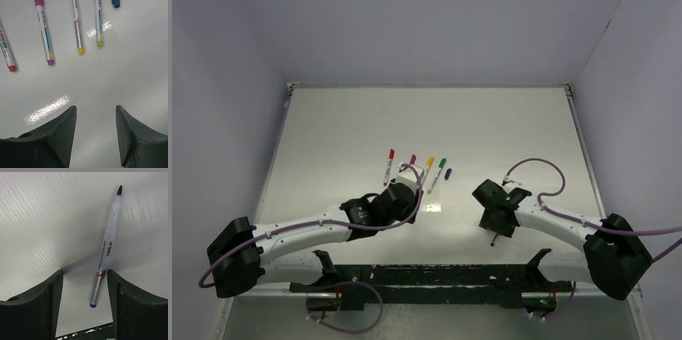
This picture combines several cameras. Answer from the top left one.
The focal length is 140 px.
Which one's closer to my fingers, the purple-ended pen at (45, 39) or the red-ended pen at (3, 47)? the purple-ended pen
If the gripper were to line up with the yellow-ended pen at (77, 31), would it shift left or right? left
